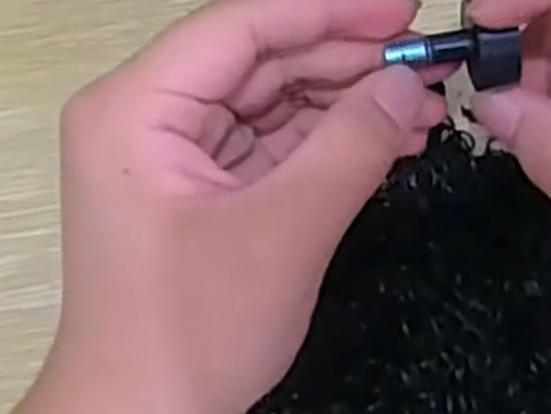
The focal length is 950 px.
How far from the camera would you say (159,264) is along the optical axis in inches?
8.54

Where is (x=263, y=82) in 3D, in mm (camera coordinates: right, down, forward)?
(-3, -32, 246)

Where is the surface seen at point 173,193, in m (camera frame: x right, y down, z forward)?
(-0.023, -0.003, 0.218)

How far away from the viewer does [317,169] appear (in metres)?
0.21

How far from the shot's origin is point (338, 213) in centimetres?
21.8

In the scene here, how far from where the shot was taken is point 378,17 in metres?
0.23

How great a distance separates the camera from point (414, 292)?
272 mm

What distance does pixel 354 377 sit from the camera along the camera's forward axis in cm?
26.8

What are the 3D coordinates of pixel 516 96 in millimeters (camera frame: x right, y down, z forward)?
(63, -29, 242)

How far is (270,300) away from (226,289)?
10mm

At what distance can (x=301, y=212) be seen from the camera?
0.21 meters

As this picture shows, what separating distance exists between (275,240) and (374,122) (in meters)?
0.04

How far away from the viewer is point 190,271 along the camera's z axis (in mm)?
215

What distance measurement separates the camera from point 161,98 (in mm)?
219

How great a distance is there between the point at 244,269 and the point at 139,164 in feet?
0.11
